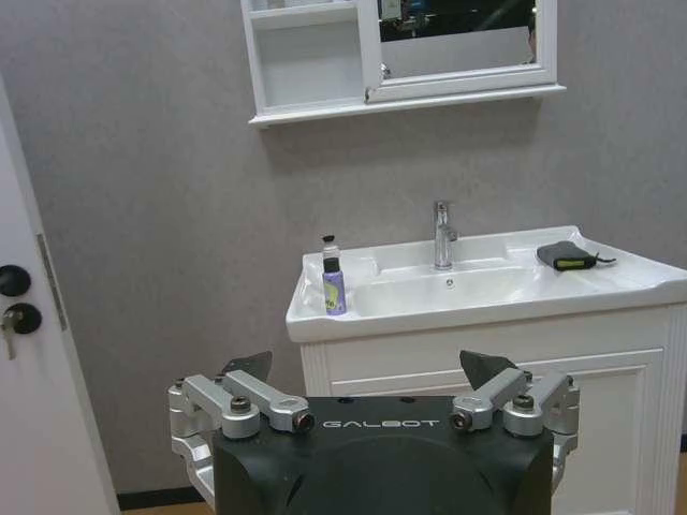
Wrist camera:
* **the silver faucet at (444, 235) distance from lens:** 1.16m
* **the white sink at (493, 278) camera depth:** 1.12m
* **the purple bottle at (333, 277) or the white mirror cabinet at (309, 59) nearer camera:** the purple bottle
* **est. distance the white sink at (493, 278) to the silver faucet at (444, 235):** 0.17m
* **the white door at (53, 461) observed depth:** 0.74m
